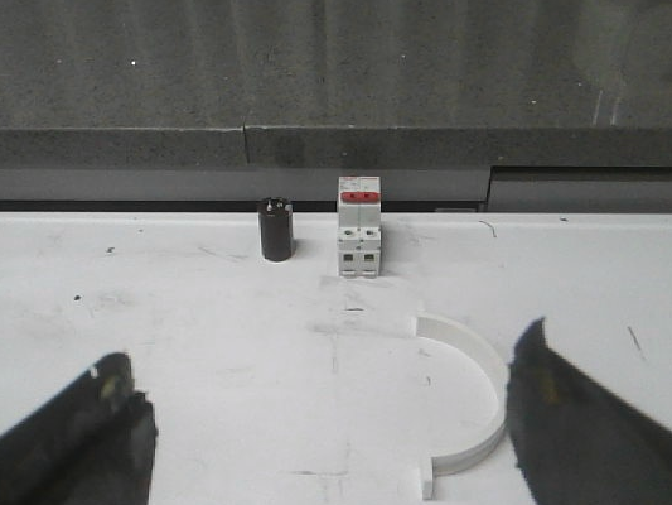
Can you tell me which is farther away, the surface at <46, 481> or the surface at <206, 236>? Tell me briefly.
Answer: Probably the surface at <206, 236>.
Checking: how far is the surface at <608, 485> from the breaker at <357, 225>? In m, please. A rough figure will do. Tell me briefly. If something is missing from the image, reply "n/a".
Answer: Estimated: 0.44 m.
